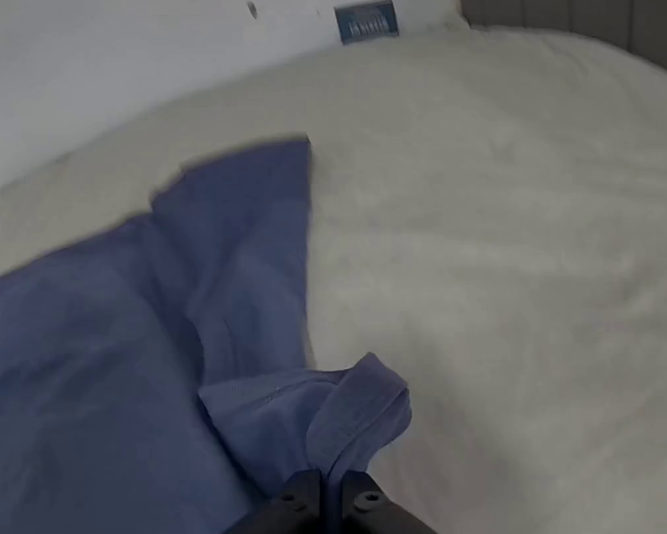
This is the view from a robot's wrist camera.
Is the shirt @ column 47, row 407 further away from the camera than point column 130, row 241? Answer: nope
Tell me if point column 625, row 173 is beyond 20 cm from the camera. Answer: yep
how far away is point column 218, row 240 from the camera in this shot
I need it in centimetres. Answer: It's about 28.8 cm away.
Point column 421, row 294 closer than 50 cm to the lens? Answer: yep
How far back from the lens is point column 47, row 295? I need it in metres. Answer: The camera is 0.294 m from point column 47, row 295.
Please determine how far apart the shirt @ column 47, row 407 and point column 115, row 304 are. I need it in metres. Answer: Around 0.096 m, point to point.
